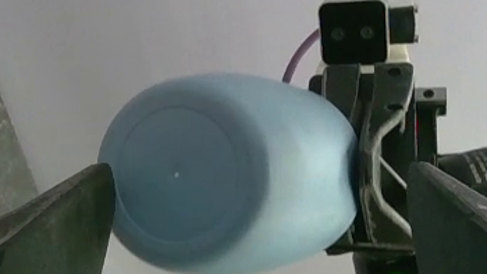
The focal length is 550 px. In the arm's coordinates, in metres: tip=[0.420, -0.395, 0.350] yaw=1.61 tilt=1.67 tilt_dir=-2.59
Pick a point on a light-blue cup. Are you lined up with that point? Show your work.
Light-blue cup: pixel (231, 163)
Spot straight below the gripper: (257, 169)
Error right in the image ≈ -0.006 m
Error up in the image ≈ -0.007 m
Image right, in the arm's axes = (cos(yaw), sin(yaw)) = (cos(1.61), sin(1.61)) = (-0.039, 0.999)
Image up, in the arm's axes = (-sin(yaw), cos(yaw)) = (-0.999, -0.039)
Move = error right · image right + error up · image up = -0.006 · (-0.039, 0.999) + (-0.007) · (-0.999, -0.039) = (0.007, -0.006) m
New position = tip + move = (0.420, -0.395) + (0.007, -0.006) = (0.427, -0.401) m
Distance to move = √(0.007² + (-0.006)²) = 0.009 m
Lined up (within 0.02 m)? 0.009 < 0.02, so yes
